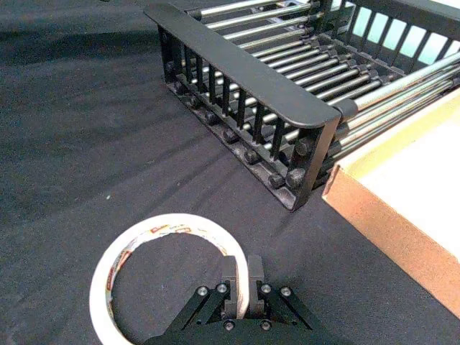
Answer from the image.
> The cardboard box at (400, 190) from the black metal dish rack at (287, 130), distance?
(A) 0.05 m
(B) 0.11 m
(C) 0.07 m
(B)
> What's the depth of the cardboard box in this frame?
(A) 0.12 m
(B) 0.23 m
(B)
